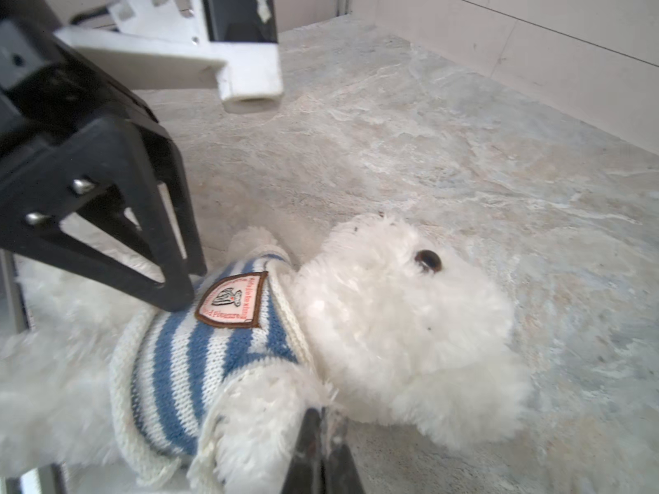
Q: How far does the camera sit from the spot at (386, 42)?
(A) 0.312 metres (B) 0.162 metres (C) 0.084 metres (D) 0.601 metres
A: (D) 0.601 metres
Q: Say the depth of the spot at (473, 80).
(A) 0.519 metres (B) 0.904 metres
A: (A) 0.519 metres
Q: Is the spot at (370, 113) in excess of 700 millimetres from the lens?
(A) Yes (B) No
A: (B) No
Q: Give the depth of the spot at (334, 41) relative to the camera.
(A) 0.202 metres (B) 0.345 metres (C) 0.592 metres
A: (C) 0.592 metres
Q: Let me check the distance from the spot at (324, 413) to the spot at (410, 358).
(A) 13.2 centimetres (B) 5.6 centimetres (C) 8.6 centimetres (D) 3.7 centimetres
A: (B) 5.6 centimetres
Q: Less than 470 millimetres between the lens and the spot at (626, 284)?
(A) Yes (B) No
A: (A) Yes
